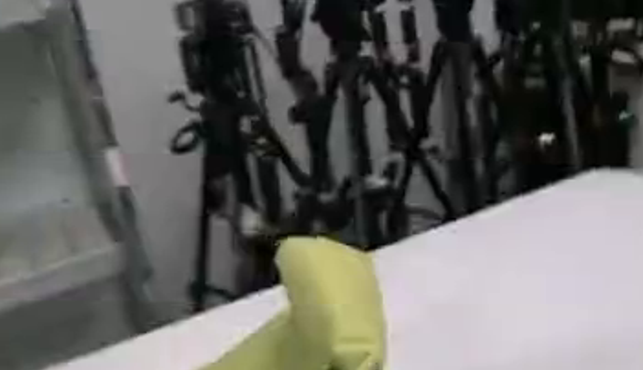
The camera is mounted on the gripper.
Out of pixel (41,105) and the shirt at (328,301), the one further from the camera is pixel (41,105).
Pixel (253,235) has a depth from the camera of 105.4 cm.
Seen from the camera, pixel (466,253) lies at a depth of 51.7 cm.
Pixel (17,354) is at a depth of 115.1 cm.
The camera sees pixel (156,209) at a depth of 146.8 cm.
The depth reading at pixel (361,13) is 118.3 cm.
